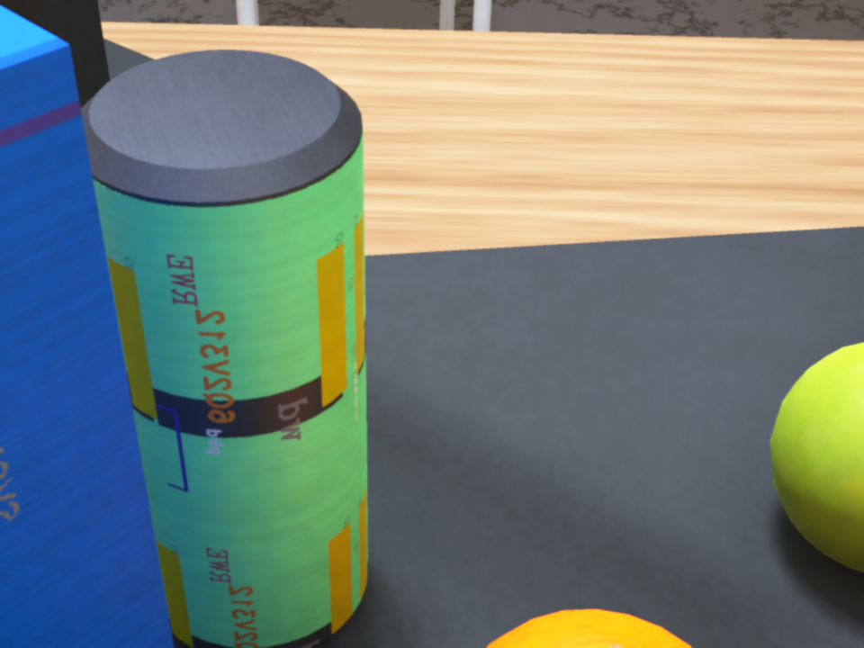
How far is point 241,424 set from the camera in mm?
233

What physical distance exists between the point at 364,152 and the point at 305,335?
0.836ft

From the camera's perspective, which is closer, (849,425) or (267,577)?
(267,577)

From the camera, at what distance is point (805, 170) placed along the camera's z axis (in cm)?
46.9

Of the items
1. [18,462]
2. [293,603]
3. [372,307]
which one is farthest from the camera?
[372,307]

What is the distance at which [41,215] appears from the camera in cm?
13.7

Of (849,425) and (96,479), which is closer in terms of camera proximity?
(96,479)

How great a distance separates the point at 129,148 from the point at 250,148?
0.021 metres

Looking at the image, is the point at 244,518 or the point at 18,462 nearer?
the point at 18,462

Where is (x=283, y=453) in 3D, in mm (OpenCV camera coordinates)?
(-30, 26, 240)

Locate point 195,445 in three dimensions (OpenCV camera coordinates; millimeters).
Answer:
(-46, 24, 236)

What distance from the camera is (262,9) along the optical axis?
271.1cm

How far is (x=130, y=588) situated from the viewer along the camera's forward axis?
0.180 meters

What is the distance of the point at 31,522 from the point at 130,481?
0.051 feet

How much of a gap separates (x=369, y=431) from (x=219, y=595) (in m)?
0.092

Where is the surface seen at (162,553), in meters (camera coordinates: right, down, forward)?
(-0.059, 0.050, 0.265)

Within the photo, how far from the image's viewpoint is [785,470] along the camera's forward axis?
297 millimetres

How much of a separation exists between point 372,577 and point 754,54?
0.346m

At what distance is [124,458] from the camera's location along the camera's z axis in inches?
6.53

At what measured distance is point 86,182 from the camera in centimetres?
14.0

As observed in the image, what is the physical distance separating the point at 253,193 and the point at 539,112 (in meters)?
0.314

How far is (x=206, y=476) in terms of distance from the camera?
0.241 m

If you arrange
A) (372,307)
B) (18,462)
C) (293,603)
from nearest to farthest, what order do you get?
(18,462)
(293,603)
(372,307)
